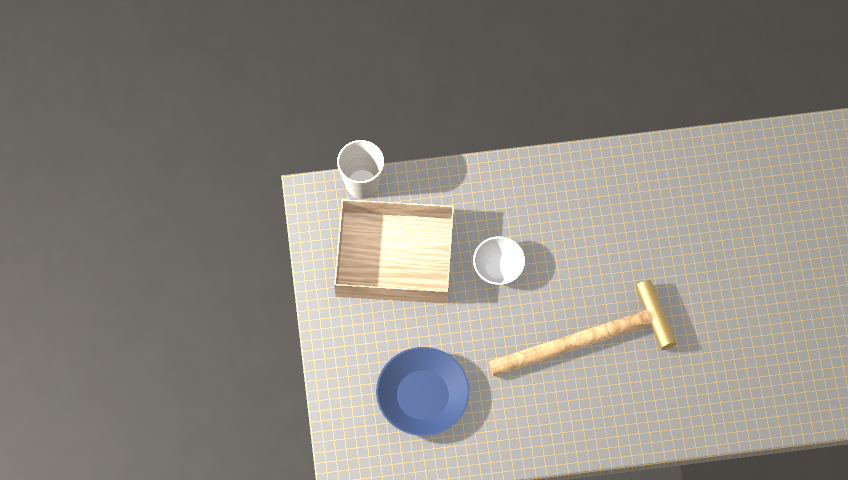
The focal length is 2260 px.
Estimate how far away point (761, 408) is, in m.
3.504
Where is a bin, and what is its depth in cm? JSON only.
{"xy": [394, 251], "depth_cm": 360.2}
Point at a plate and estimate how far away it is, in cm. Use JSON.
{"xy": [422, 391], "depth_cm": 351.3}
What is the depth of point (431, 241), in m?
3.608
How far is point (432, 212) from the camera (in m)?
3.604
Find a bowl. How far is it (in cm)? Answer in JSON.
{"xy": [498, 260], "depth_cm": 359.4}
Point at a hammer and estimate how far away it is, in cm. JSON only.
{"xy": [596, 334], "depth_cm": 352.5}
